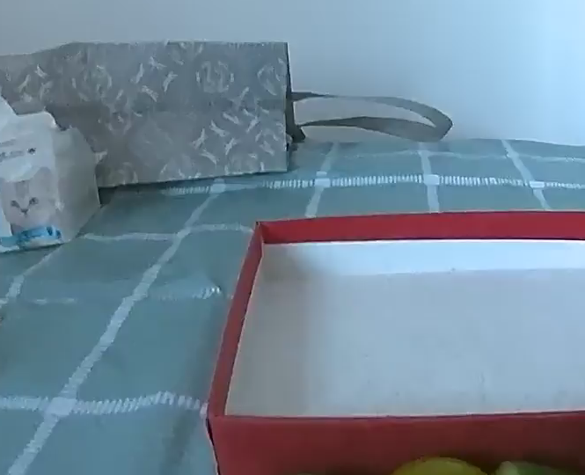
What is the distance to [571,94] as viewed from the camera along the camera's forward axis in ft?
2.679

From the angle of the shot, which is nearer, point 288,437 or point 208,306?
point 288,437

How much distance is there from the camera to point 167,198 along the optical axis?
55.6 centimetres

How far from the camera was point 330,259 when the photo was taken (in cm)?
37.8

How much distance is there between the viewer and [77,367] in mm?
305

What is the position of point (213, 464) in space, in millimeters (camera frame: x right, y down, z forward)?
(-30, 83, 232)

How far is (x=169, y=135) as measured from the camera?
569mm

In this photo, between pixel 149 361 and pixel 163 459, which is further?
pixel 149 361

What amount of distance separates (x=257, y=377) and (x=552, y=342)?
0.459ft

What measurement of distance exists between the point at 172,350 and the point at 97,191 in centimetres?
27.3

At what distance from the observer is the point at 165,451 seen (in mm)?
241

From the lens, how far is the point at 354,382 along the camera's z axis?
273 millimetres

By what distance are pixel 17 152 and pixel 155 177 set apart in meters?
0.139

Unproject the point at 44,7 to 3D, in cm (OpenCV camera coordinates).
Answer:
(-34.5, -33.5, 84.5)

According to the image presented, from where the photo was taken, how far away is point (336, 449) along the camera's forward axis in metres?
0.208

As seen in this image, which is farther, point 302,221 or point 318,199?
point 318,199

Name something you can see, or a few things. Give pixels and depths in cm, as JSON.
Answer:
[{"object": "shallow red cardboard box", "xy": [572, 449], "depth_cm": 20.1}, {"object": "worktop", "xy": [114, 334], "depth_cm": 33.3}]

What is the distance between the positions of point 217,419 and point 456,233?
21.2 cm
